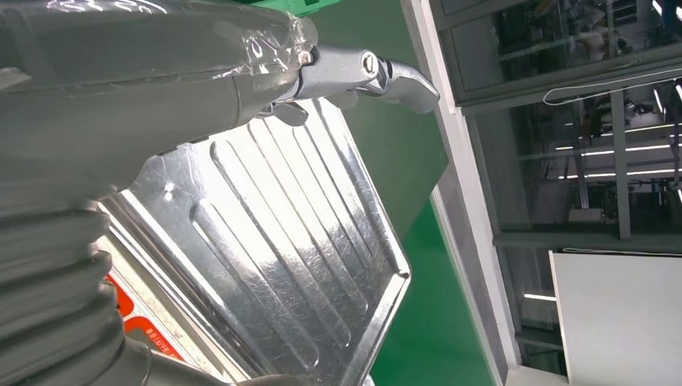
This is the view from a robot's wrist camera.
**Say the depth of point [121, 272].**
18.6 cm

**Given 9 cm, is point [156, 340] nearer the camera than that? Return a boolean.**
false

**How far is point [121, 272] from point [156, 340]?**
4.9 cm

